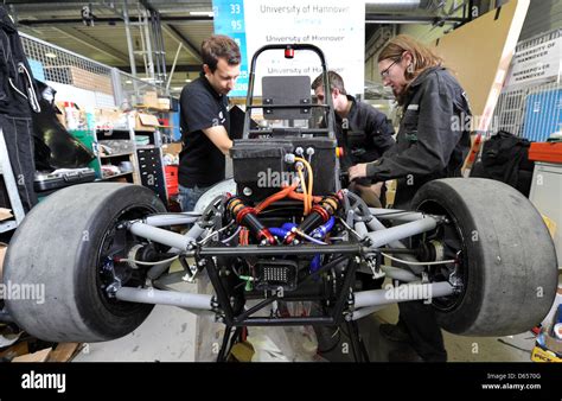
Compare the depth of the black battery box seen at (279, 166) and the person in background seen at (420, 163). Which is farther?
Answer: The person in background.
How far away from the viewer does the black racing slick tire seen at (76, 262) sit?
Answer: 112 cm.
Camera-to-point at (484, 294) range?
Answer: 110 cm.
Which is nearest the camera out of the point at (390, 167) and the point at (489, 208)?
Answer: The point at (489, 208).
